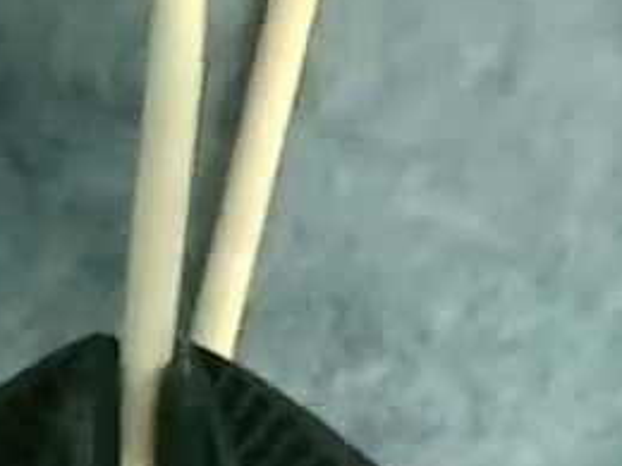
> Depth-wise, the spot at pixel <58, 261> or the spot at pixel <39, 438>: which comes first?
The spot at pixel <39, 438>
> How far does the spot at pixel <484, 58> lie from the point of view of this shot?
0.151m
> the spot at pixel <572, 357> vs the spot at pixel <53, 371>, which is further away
The spot at pixel <572, 357>
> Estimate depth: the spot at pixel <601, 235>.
0.151m
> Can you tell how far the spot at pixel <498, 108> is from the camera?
0.151m
